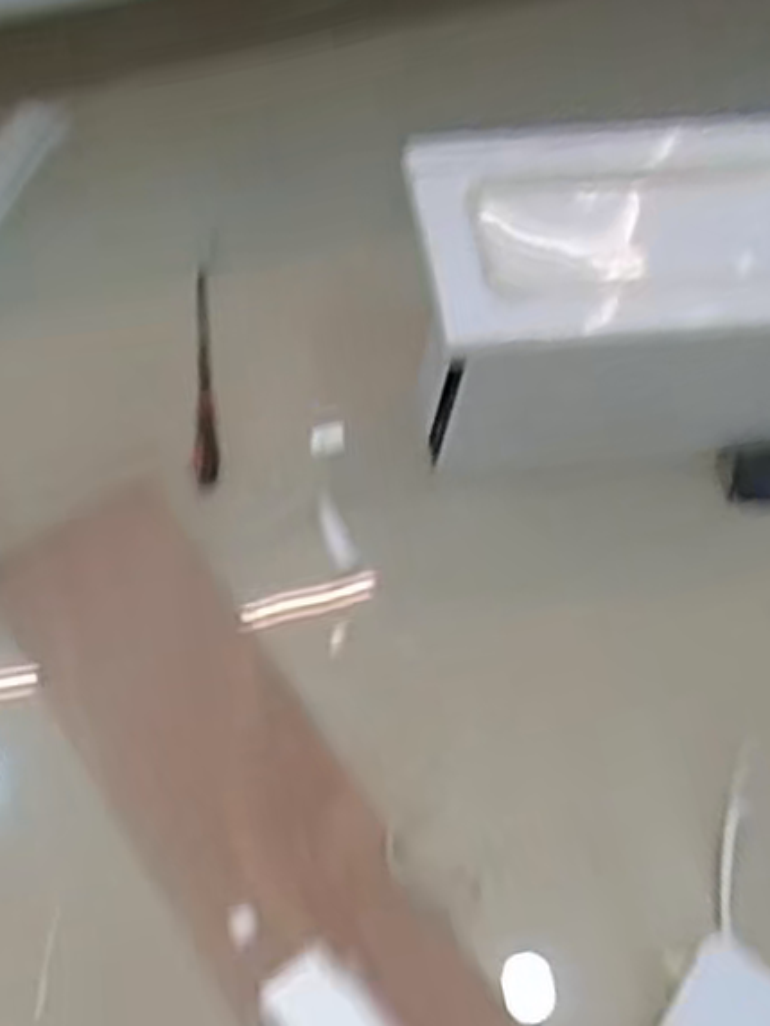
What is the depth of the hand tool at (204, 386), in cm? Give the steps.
Opposite edges: (207, 265), (206, 491)
True size across the line of sight ≈ 25.6 cm
Size in the image = √((207 − 206)² + (491 − 265)²) = 226 px
Focal length ≈ 1360 px
Depth = focal length × true size ÷ size in the image = 1360 × 25.6 ÷ 226 = 154.1 cm
